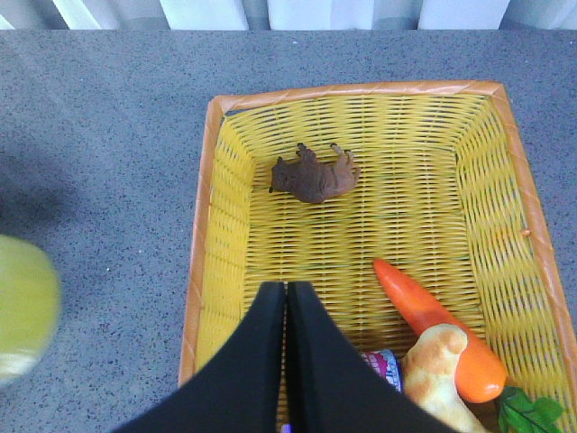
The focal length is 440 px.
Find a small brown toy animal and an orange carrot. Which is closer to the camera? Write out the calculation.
Small brown toy animal: pixel (314, 176), depth ≈ 43.5 cm
Orange carrot: pixel (477, 370), depth ≈ 34.0 cm
Depths: 34.0 < 43.5
Closer: orange carrot
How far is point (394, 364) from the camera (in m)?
0.345
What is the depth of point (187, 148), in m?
0.496
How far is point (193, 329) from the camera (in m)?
0.343
